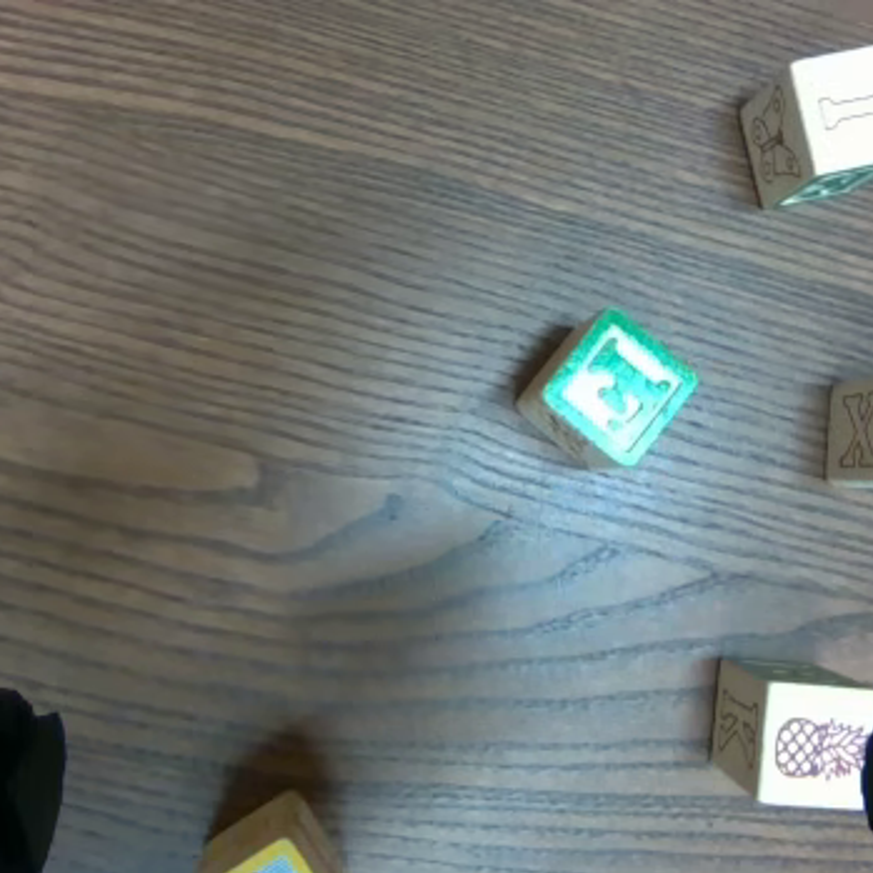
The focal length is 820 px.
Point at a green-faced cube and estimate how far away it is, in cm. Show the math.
Pixel: (614, 386)
Edges: (556, 351), (659, 435)
Size in pixels = √((659 − 556)² + (435 − 351)²) = 133 px
Physical size ≈ 3.3 cm
Distance = focal length × physical size / size in pixels = 820 × 3.3 / 133 = 20.3 cm
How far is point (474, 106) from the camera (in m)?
0.233
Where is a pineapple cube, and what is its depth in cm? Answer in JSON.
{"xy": [796, 714], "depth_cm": 20.3}
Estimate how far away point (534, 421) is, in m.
0.224
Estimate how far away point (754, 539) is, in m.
0.236
